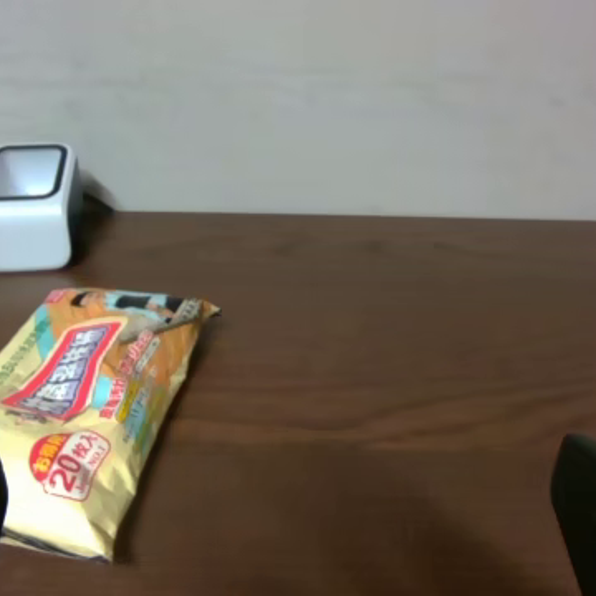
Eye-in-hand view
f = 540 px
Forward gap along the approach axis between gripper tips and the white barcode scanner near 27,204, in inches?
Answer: 15.0 inches
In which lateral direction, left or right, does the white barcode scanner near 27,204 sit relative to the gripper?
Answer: left
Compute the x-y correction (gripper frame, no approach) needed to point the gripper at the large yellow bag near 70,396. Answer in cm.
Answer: left: 11.2 centimeters, then down: 10.3 centimeters
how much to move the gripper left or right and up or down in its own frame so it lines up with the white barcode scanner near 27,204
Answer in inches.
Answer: left: 8.4 inches, then down: 1.9 inches
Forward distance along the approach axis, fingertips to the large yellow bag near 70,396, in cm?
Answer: 17.4 centimeters
